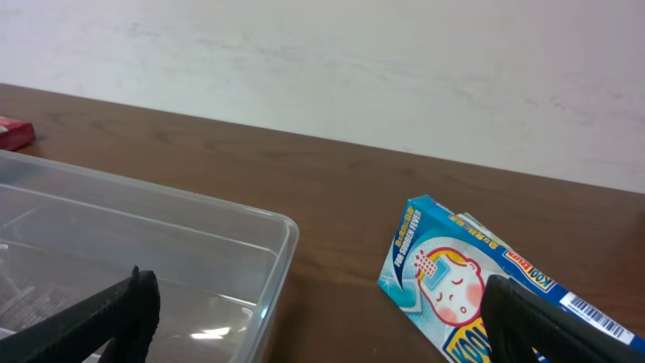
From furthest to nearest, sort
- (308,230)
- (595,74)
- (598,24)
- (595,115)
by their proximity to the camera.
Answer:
(595,115) > (595,74) > (598,24) > (308,230)

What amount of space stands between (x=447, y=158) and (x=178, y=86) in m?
0.515

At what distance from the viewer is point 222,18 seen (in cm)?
52.5

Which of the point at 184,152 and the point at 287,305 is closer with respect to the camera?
the point at 287,305

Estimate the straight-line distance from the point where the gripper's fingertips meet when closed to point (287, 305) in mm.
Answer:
214

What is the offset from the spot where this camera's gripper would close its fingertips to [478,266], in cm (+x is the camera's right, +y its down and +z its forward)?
(11.5, 2.8, 14.1)

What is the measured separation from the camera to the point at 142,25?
0.550 metres

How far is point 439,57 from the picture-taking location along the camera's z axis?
0.519 m

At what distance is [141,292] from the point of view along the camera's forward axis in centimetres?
8.7

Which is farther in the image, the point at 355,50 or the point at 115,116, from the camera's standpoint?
the point at 115,116

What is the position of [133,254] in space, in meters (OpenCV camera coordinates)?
(-0.170, 0.068, 0.297)

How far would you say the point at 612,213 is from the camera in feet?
1.703

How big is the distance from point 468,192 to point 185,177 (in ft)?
1.384

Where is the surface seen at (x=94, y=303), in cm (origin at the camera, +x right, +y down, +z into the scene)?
(-5.0, 2.7, 7.2)

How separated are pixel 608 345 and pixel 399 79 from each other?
1.738ft

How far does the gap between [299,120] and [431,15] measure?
10.64 inches

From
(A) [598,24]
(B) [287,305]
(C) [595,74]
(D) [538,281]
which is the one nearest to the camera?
(D) [538,281]

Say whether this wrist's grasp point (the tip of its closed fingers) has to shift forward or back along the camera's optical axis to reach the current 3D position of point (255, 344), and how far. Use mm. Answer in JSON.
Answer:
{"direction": "forward", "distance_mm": 95}

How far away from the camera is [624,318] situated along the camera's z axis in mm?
331

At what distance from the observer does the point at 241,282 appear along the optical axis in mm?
284

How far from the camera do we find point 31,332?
61 mm

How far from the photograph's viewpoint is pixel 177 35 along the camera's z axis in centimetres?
54.9

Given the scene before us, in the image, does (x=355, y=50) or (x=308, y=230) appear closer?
(x=308, y=230)

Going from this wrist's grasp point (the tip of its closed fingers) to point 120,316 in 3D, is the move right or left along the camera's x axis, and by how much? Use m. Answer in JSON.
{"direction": "left", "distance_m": 0.048}

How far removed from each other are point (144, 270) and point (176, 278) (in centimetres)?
3.2

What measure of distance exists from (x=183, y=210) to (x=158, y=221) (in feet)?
0.102

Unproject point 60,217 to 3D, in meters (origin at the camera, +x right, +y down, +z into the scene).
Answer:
(-0.233, 0.033, 0.292)
